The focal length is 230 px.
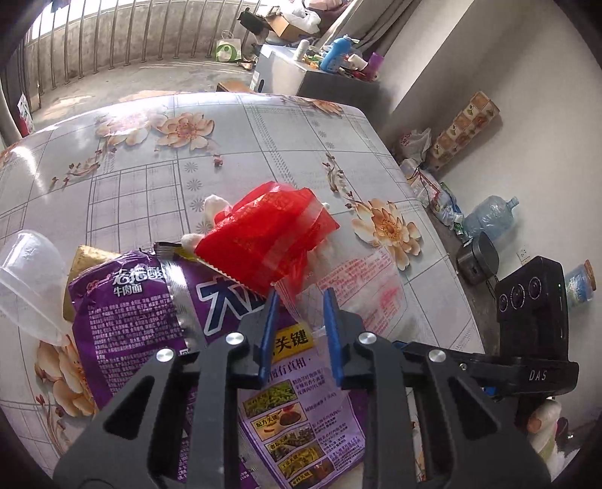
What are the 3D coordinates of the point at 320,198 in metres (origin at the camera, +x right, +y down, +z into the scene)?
(0.019, -0.044, 0.249)

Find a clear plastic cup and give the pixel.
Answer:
(26, 278)

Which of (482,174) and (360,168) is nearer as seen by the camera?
(360,168)

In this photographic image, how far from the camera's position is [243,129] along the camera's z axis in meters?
0.26

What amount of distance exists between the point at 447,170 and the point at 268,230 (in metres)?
1.86

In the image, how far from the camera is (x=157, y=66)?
1.16 metres

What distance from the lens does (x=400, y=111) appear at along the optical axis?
114.7 cm

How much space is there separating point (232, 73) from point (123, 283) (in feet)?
6.08

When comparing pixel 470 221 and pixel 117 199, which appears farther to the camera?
pixel 470 221

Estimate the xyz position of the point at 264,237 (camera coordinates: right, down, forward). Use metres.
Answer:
(-0.023, -0.001, 0.139)

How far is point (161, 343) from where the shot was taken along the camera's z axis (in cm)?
10.1

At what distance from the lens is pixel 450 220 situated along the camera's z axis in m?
1.26

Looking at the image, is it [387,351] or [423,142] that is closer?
[387,351]

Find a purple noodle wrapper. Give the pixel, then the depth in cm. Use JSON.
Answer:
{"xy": [151, 301], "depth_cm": 10.6}

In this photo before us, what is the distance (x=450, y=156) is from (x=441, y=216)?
49.5 cm

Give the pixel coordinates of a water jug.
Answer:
(493, 214)

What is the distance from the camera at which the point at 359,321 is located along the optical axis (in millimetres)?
93

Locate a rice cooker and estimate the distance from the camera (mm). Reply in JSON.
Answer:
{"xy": [478, 256], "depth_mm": 976}

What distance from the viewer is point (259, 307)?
0.460 ft

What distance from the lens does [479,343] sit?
234 millimetres

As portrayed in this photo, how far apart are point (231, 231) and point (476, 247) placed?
4.313 feet

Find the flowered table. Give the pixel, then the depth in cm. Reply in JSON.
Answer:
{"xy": [226, 128], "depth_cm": 25.2}
